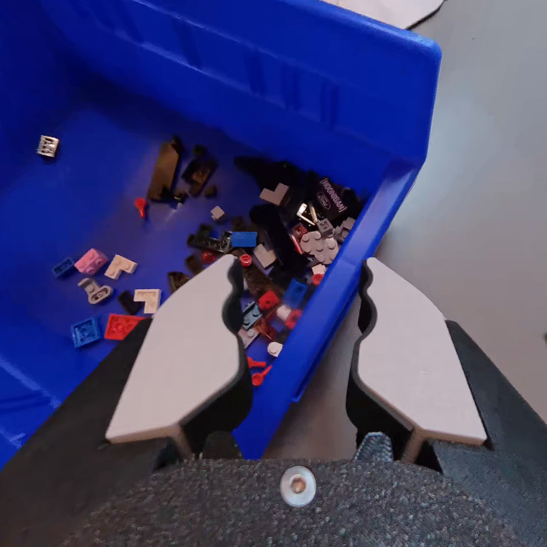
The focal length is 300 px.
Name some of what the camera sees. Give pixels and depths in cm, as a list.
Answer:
- blue plastic bin (217, 54): 17.3 cm

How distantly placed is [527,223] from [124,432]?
9.43 inches

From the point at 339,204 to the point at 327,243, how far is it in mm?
26

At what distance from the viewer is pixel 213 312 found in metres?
0.094

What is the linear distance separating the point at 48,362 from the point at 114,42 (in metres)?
0.211

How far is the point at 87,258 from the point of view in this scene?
0.704 ft

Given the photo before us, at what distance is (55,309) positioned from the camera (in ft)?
0.731

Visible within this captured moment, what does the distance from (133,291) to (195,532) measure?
192 millimetres

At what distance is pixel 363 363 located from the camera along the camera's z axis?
0.073m

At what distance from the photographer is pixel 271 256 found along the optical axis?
0.201 metres

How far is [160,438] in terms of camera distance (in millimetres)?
61

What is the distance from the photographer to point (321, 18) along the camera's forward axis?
4.84 inches

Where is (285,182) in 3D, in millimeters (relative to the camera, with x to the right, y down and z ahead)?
(11, -64, 213)

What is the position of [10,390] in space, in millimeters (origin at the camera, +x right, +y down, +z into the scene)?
(-118, 54, 148)

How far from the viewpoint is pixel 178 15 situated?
0.166 meters
